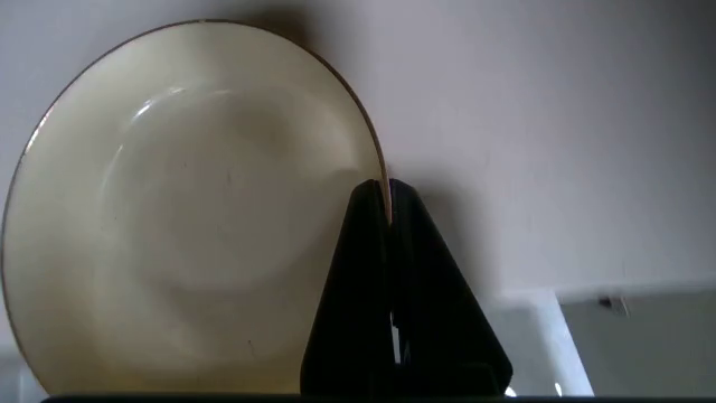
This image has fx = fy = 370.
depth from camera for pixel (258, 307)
approx. 159 millimetres
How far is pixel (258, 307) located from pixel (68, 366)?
approx. 74 millimetres
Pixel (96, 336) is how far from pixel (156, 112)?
approx. 102 millimetres
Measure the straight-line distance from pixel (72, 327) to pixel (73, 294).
approx. 14 millimetres
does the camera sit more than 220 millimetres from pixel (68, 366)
no
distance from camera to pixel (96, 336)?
approx. 154 millimetres
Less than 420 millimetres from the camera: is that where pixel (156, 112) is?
yes
